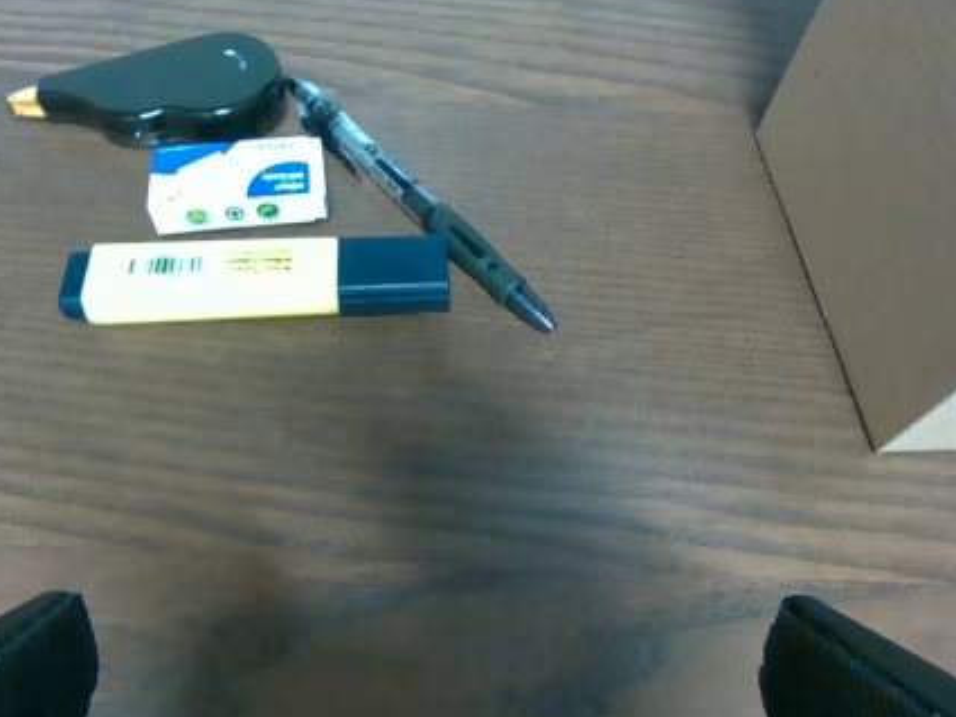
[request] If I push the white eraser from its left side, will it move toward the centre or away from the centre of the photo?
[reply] toward the centre
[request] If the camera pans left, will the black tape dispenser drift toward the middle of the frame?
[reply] yes
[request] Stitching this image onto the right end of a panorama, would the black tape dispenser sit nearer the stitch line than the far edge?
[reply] yes
